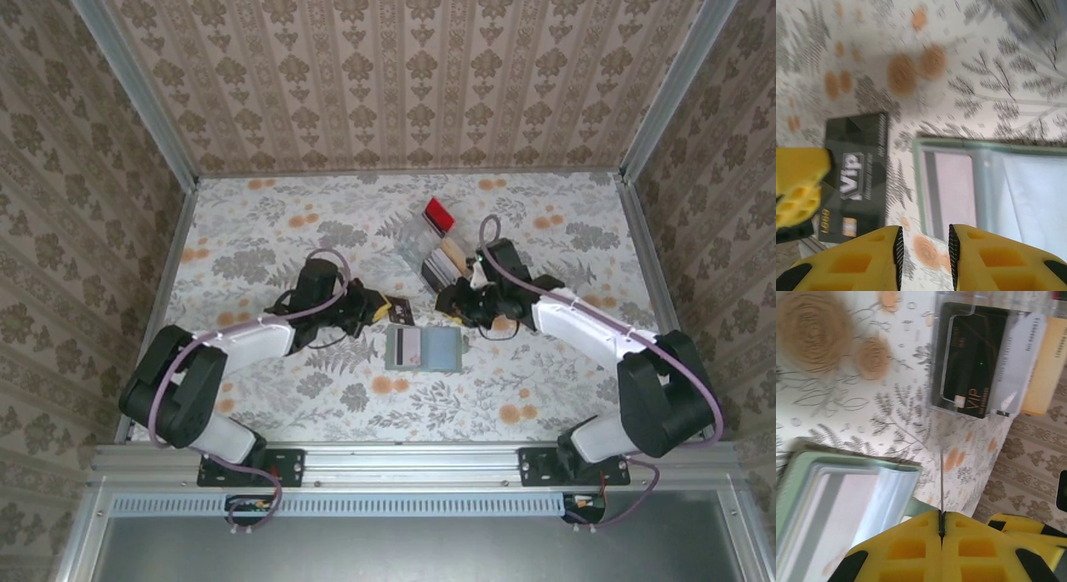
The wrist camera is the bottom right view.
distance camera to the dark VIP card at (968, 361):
20 cm
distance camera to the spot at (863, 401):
16 cm
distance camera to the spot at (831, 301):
12 cm
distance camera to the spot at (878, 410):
18 cm
